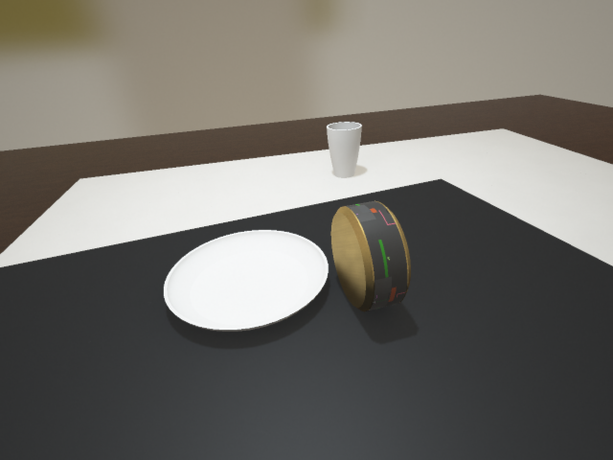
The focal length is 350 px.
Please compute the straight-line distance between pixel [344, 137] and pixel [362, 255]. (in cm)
30.7cm

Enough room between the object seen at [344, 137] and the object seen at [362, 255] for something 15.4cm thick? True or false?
True

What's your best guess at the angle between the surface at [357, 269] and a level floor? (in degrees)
90 degrees

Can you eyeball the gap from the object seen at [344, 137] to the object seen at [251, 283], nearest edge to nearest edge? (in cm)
20.1cm

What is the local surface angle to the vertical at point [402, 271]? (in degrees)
14 degrees

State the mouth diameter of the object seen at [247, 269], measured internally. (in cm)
14.2cm

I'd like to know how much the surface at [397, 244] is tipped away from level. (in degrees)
50 degrees

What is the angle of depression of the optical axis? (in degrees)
30 degrees

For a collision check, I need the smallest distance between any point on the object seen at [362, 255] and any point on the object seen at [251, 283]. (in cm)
0.6cm

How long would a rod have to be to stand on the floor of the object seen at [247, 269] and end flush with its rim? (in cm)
1.4cm

